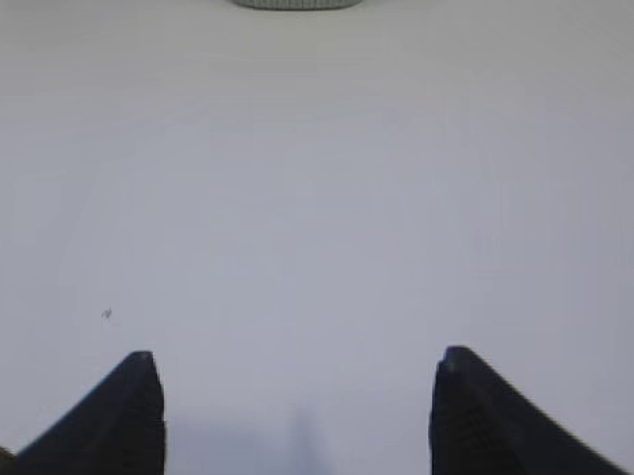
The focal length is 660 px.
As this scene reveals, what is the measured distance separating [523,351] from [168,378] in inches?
7.71

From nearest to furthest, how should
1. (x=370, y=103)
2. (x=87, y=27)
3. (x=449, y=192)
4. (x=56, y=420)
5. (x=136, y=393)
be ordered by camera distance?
(x=136, y=393)
(x=56, y=420)
(x=449, y=192)
(x=370, y=103)
(x=87, y=27)

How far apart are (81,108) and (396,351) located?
0.280m

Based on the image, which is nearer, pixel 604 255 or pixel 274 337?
pixel 274 337

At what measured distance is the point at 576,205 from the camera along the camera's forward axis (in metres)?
0.427

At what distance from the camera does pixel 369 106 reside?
1.554ft

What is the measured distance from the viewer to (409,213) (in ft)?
1.390

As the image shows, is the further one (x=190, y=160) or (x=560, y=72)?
(x=560, y=72)

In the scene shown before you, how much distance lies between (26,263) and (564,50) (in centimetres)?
40.6

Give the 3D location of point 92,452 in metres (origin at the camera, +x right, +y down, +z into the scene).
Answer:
(-0.028, 0.027, 0.084)

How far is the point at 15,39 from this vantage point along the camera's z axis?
0.510m

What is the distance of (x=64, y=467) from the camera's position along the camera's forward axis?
0.262 feet

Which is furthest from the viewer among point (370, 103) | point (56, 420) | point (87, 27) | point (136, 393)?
point (87, 27)

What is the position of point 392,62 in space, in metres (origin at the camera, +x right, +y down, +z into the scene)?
(0.056, -0.131, 0.498)

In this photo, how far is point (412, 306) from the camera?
387mm

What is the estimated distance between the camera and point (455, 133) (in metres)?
0.460

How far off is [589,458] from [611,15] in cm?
52.2

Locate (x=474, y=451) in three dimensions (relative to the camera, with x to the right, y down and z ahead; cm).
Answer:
(2.2, 3.0, 9.6)

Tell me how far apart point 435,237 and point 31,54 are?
333mm

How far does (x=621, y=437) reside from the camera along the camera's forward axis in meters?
0.348

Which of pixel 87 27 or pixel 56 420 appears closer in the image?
pixel 56 420

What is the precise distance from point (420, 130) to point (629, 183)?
5.40 inches

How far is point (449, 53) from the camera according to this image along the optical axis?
50.3 cm
